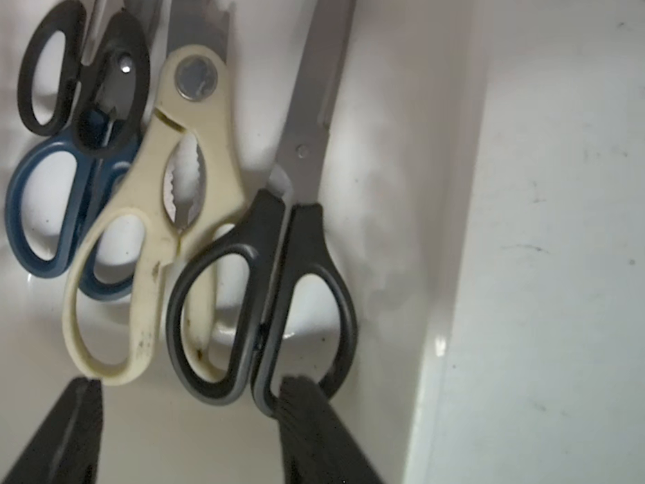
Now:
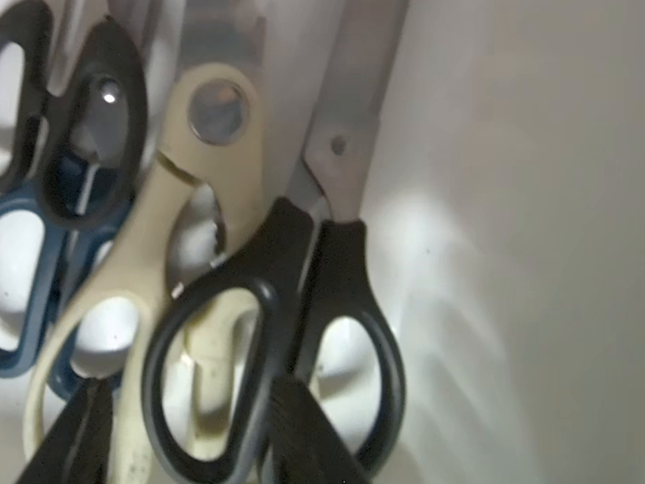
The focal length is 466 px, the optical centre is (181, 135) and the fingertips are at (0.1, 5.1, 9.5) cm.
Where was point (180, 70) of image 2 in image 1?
[169, 49]
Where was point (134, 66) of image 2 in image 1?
[142, 43]
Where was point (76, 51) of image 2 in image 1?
[101, 35]
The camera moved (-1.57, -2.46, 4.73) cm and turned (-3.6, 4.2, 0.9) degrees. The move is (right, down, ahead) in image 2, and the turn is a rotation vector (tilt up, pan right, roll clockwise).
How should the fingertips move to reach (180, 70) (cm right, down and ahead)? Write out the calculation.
Same point in image 1: (169, 49)
Lens distortion: small
With the camera's turn undone = (169, 49) rotated by (3.6, -4.2, -0.9) degrees = (133, 18)
Disparity in y = 18 - 70 = -52 px
Pixels from centre = 18 - 135 = -117 px
Depth = (focal length * move down - pixels from centre * move ahead) / disparity = (466 * (-2.46) - (-117) * 4.73) / (-52) = (-1146.36 - (-553.41)) / (-52) = -592.95 / (-52) = 11.4 cm
Right of the camera = (x - centre x) * depth / focal length = (180 - 181) * 11.4 / 466 = 0.0 cm
Down from the camera = (y - centre y) * depth / focal length = (70 - 135) * 11.4 / 466 = -1.6 cm
From the fingertips = (right, down, depth) - fingertips = (0.0, -1.6, 11.4) - (0.1, 5.1, 9.5) = (-0.1, -6.7, 1.9) cm
Between the fingers? no
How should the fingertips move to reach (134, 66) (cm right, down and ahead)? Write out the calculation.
Same point in image 1: (142, 43)
Lens distortion: small, but non-square pixels can throw off triangulation
Depth by eye: about 11.5 cm
Right of the camera = (x - centre x) * depth / focal length = (134 - 181) * 11.5 / 466 = -1.2 cm
Down from the camera = (y - centre y) * depth / focal length = (66 - 135) * 11.5 / 466 = -1.7 cm
From the fingertips = (right, down, depth) - fingertips = (-1.2, -1.7, 11.5) - (0.1, 5.1, 9.5) = (-1.3, -6.8, 2.0) cm
Between the fingers? no
